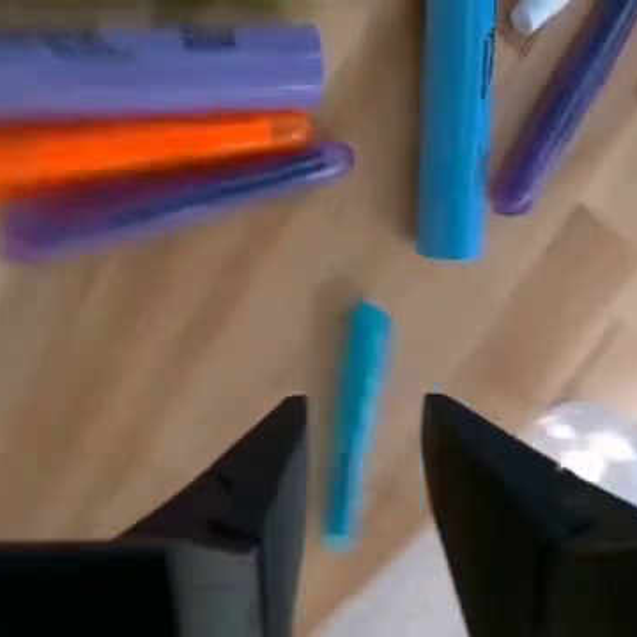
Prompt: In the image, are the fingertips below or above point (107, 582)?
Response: above

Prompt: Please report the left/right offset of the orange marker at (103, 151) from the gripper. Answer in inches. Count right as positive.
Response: -2.2

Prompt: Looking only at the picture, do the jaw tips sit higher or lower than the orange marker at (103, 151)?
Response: lower

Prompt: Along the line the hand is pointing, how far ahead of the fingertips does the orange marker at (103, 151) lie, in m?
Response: 0.033

